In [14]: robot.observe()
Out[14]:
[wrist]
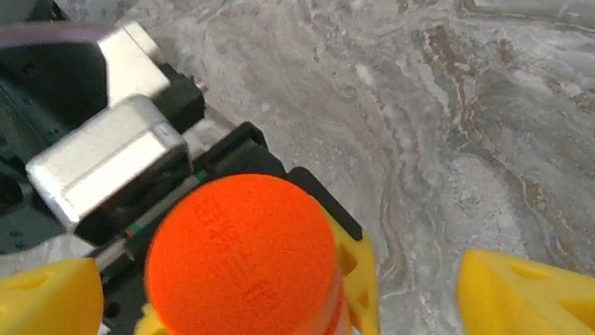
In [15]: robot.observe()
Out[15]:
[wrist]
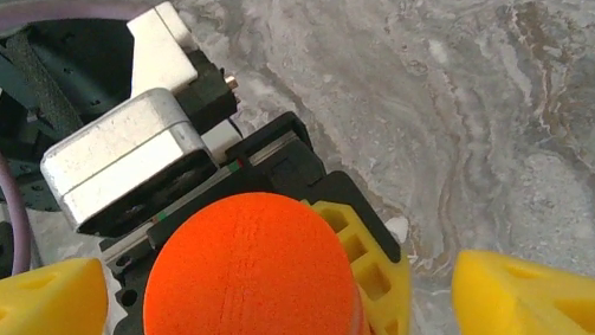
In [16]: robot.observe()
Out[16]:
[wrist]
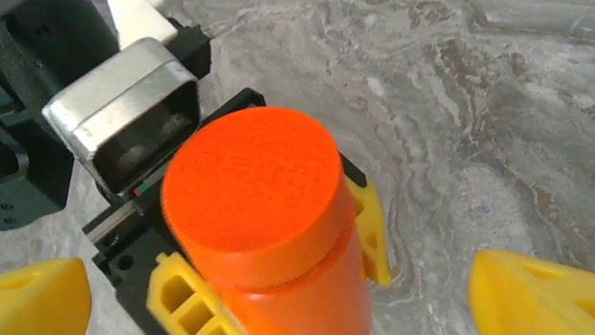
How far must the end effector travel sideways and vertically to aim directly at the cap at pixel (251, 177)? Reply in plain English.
Correction is 0.3 inches left and 0.1 inches up.
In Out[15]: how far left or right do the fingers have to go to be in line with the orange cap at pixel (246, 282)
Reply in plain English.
It comes to 0.3 inches left.
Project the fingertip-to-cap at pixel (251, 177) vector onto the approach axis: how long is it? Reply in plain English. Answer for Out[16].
Around 1.2 inches to go.
